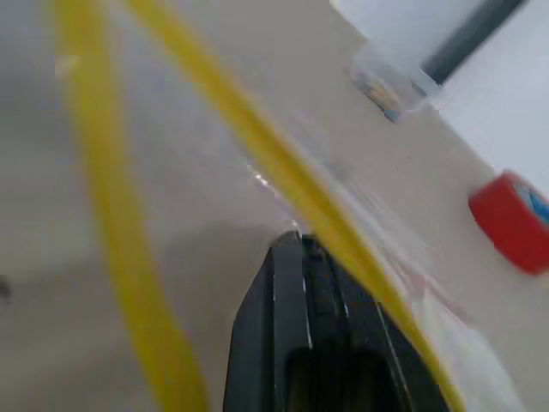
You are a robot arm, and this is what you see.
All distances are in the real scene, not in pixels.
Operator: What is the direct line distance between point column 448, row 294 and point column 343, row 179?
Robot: 11.0 centimetres
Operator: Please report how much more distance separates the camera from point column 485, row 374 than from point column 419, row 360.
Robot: 14.2 centimetres
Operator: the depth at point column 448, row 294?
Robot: 23.6 centimetres
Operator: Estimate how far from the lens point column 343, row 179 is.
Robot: 25.3 centimetres
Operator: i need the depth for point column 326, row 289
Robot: 6.8 centimetres
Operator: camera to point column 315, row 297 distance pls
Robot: 6.7 centimetres
